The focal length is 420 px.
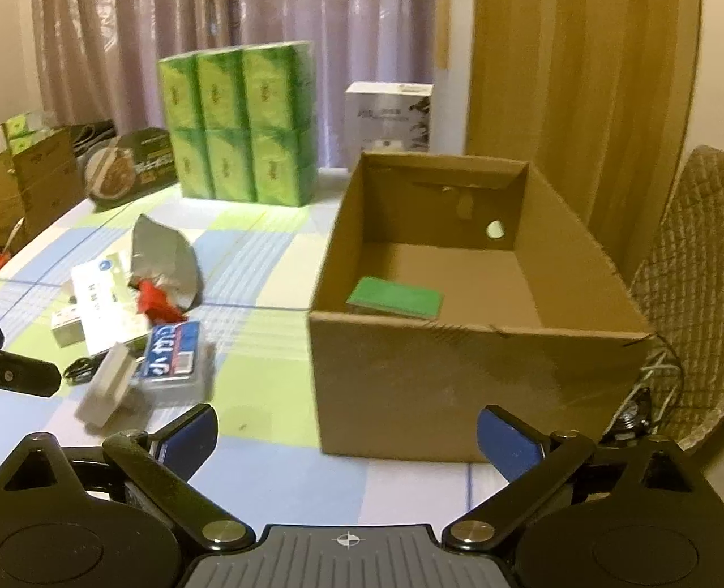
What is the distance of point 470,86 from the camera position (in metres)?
0.703

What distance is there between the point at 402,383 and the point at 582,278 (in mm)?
195

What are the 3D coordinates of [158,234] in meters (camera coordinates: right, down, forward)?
(-0.250, -0.076, 0.479)

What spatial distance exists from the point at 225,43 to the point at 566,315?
1.526 metres

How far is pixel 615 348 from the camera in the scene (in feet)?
0.721

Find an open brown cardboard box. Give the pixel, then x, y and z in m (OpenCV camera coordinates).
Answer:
(462,369), at (0.059, 0.044, 0.239)

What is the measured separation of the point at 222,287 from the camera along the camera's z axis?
486 mm

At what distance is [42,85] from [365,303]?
2.172 metres

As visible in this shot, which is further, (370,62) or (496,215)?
(370,62)

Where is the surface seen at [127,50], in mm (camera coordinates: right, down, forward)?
(-977, -1043, 1379)

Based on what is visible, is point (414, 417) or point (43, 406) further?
point (43, 406)

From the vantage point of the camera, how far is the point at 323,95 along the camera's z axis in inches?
58.32

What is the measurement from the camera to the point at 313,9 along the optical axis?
130.3 cm

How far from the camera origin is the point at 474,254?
543 mm

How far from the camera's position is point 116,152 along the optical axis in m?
0.663

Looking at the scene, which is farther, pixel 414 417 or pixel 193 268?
pixel 193 268

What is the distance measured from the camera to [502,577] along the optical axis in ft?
0.151

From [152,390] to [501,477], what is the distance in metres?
0.289
